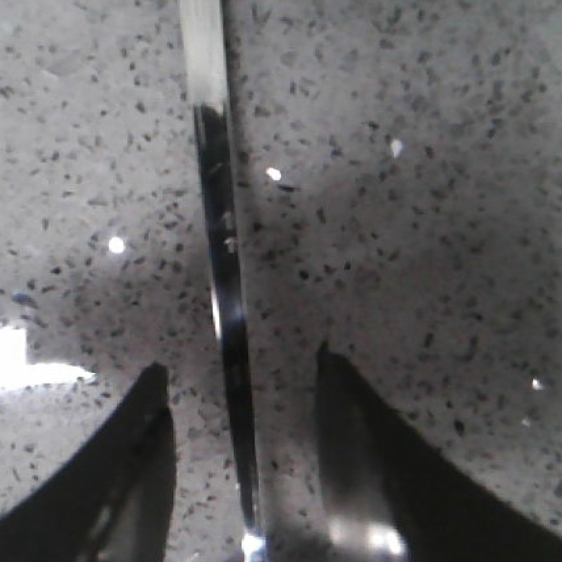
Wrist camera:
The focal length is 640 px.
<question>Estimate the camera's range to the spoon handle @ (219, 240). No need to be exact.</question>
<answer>About 6 inches.</answer>
